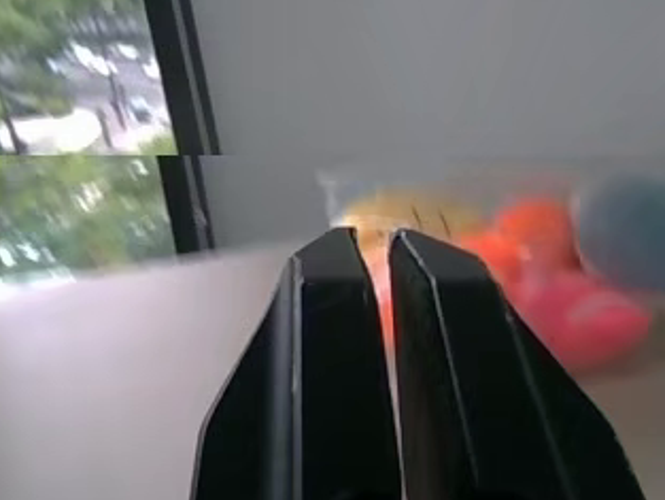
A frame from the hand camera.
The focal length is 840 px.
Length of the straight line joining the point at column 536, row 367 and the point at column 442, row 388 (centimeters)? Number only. 0.8
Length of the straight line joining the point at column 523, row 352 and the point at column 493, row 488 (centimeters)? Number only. 1.4
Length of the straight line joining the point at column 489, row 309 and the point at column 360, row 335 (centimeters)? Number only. 1.2
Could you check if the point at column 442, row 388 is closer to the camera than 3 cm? nope
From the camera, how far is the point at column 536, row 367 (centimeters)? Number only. 7.3
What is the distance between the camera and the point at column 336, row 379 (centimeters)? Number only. 7.1
